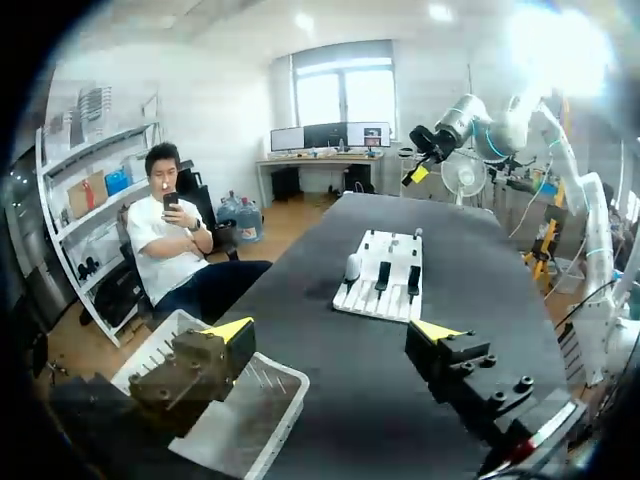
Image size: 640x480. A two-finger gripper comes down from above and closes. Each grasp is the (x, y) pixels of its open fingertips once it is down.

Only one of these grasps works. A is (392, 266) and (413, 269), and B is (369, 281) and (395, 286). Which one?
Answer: B

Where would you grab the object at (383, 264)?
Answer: [[371, 284], [392, 288]]

